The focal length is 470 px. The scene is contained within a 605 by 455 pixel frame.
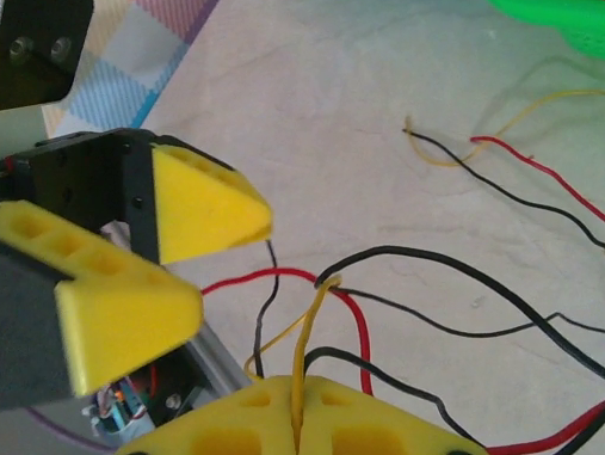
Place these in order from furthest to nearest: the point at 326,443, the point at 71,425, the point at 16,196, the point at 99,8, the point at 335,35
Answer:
the point at 99,8
the point at 71,425
the point at 335,35
the point at 16,196
the point at 326,443

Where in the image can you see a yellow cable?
(306,337)

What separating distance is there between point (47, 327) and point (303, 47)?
44.0 cm

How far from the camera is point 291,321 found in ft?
1.286

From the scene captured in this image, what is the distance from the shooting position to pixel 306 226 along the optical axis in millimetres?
415

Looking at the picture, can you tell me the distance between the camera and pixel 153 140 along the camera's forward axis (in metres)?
0.210

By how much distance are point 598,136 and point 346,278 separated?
19.5cm

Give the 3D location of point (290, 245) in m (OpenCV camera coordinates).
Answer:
(-0.011, 0.016, 0.418)

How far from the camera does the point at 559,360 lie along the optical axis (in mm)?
273

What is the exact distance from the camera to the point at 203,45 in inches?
24.26

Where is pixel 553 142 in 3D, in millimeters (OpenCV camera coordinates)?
(166, -56, 313)

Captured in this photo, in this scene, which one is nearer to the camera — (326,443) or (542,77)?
(326,443)

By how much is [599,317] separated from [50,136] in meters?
0.655

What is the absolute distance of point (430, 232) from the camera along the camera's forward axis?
344 mm

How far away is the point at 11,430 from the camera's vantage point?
0.596 meters

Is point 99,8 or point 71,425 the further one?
point 99,8

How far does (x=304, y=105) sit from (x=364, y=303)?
0.699 feet

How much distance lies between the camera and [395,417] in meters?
0.073
